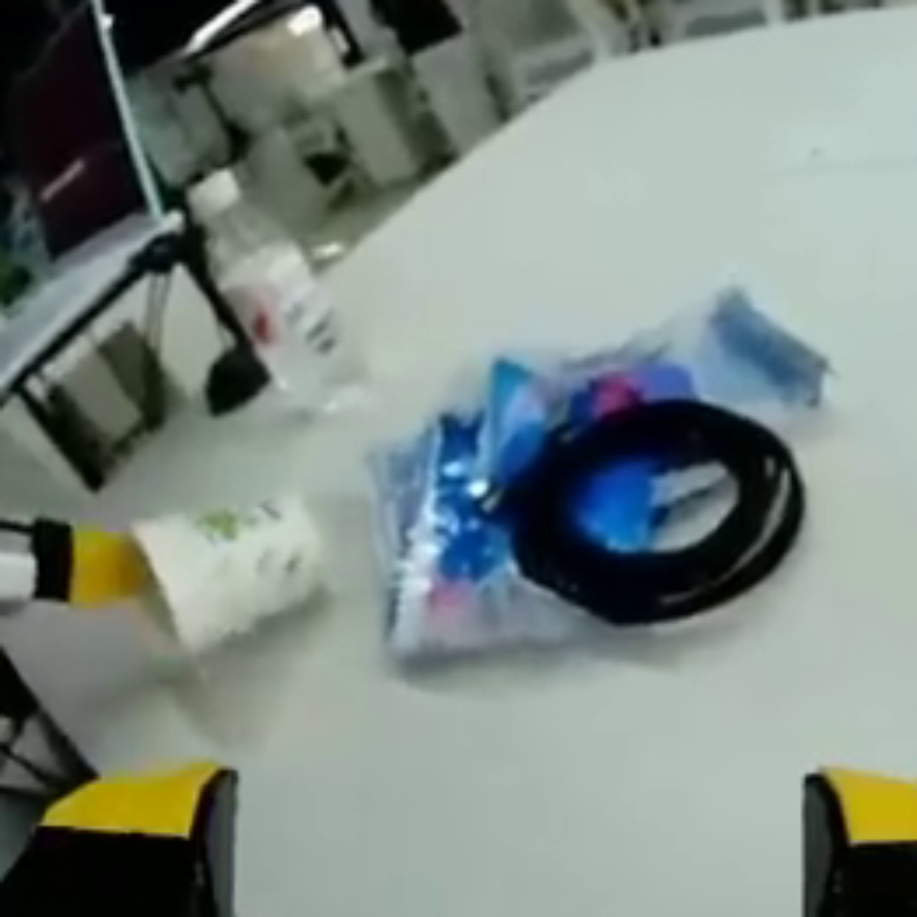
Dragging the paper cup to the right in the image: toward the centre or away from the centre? Toward the centre
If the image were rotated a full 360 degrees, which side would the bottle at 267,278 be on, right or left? Left
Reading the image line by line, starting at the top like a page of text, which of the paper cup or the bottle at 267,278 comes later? The paper cup
